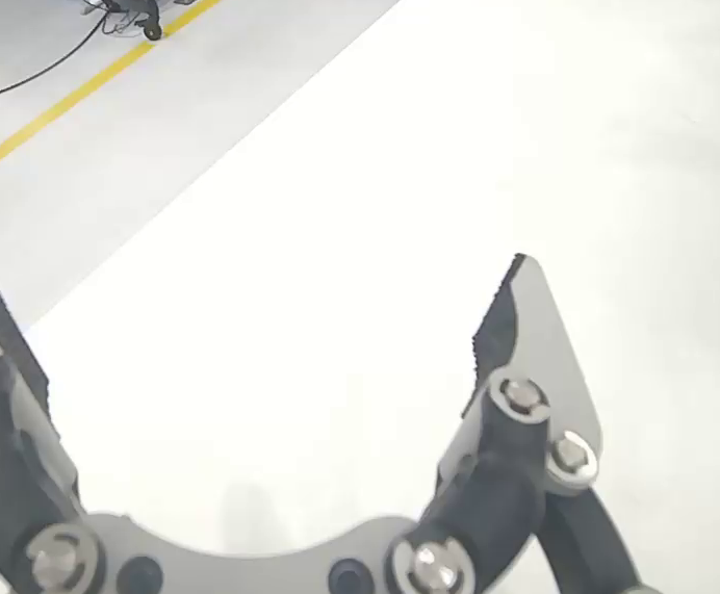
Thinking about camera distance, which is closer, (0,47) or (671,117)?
(671,117)

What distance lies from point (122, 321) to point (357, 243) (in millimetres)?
171

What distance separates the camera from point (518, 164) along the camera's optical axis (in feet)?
1.269

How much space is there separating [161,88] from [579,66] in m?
1.532

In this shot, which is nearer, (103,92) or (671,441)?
(671,441)

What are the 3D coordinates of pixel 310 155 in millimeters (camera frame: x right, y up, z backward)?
(-39, 116, -405)

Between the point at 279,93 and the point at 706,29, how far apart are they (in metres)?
1.234

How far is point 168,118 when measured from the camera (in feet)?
4.868

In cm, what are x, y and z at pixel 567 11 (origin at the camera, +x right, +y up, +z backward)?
(20.4, 27.7, -49.8)

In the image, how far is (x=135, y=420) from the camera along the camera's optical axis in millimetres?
284

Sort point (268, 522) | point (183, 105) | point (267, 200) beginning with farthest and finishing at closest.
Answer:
1. point (183, 105)
2. point (267, 200)
3. point (268, 522)

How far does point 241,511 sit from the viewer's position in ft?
0.846

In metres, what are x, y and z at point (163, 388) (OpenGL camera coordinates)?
(-0.118, -0.057, -0.295)

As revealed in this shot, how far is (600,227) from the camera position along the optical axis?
0.352 meters

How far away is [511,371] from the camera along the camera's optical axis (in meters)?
0.101

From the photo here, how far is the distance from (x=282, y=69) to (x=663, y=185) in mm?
1446

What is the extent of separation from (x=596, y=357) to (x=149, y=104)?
163.8cm

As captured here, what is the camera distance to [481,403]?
9.7 centimetres

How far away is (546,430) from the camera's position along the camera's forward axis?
0.307 feet

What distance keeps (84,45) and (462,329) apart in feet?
7.508

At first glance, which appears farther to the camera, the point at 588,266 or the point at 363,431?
the point at 588,266

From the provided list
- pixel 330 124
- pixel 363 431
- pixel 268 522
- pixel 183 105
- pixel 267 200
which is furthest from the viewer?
pixel 183 105

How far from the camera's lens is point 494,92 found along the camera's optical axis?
17.19 inches
